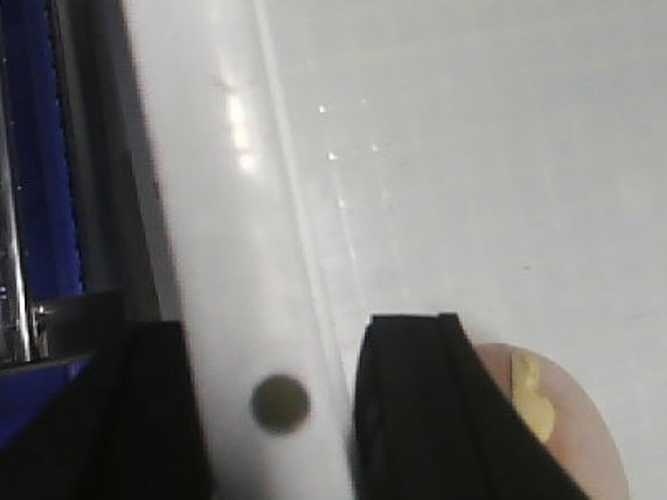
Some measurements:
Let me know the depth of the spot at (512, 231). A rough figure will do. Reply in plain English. The spot at (512, 231) sits 33 centimeters from the camera.
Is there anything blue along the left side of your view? Yes, there is.
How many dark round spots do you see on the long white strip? There is one dark round spot on it.
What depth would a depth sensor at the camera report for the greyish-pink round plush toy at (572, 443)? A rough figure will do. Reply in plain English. In this image, the depth of the greyish-pink round plush toy at (572, 443) is roughly 27 centimeters.
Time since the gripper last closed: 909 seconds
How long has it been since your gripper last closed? It has been 909 seconds since my gripper last closed.
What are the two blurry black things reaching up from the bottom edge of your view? Your gripper's fingers
